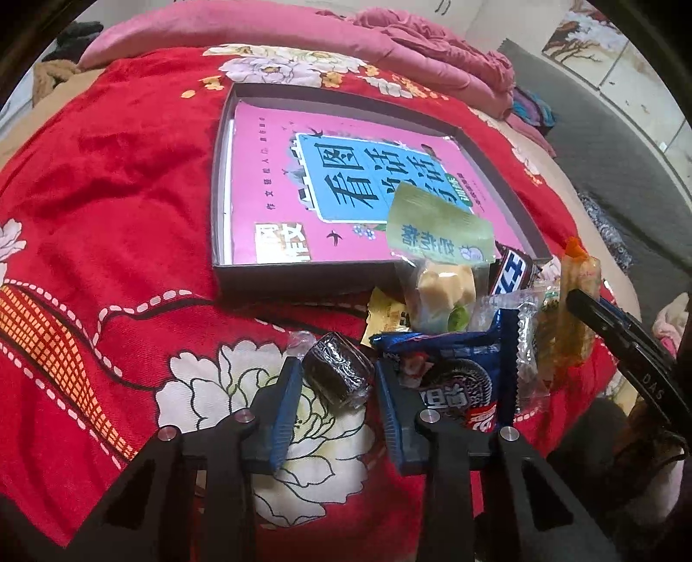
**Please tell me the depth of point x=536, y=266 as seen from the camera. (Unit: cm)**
~14.9 cm

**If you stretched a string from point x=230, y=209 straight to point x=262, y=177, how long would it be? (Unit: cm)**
~3.9 cm

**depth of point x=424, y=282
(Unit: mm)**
~122 mm

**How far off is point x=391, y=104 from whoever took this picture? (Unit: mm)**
~254 mm

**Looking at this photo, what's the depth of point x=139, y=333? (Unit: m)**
~0.092 m

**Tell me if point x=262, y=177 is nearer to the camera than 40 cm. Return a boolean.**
true

